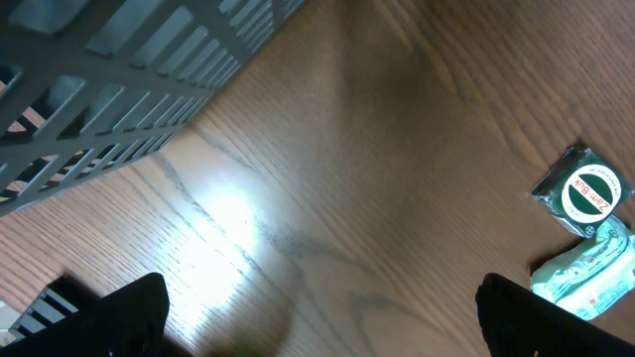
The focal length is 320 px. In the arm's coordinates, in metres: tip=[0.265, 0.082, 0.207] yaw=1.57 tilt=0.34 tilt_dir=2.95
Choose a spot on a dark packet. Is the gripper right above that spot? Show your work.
Dark packet: pixel (580, 191)
Spot straight below the gripper: (303, 188)
Error right in the picture: about 0.256 m
Error up in the picture: about 0.000 m
Picture right, in the arm's axes = (cos(yaw), sin(yaw)) = (cos(1.57), sin(1.57)) = (0.001, 1.000)
Picture up, in the arm's axes = (-sin(yaw), cos(yaw)) = (-1.000, 0.001)
Move = error right * picture right + error up * picture up = 0.256 * (0.001, 1.000) + 0.000 * (-1.000, 0.001) = (0.000, 0.256) m
Target = tip + move = (0.265, 0.082) + (0.000, 0.256) = (0.265, 0.338) m
Distance to move = sqrt(0.000^2 + 0.256^2) = 0.256 m
Lined up (within 0.02 m)? 0.256 >= 0.02, so no
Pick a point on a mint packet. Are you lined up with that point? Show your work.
Mint packet: pixel (585, 273)
Spot straight below the gripper: (303, 188)
Error right in the picture: about 0.267 m
Error up in the picture: about -0.078 m
Picture right, in the arm's axes = (cos(yaw), sin(yaw)) = (cos(1.57), sin(1.57)) = (0.001, 1.000)
Picture up, in the arm's axes = (-sin(yaw), cos(yaw)) = (-1.000, 0.001)
Move = error right * picture right + error up * picture up = 0.267 * (0.001, 1.000) + (-0.078) * (-1.000, 0.001) = (0.078, 0.267) m
Target = tip + move = (0.265, 0.082) + (0.078, 0.267) = (0.343, 0.349) m
Distance to move = sqrt(0.078^2 + 0.267^2) = 0.278 m
Lined up (within 0.02 m)? 0.278 >= 0.02, so no
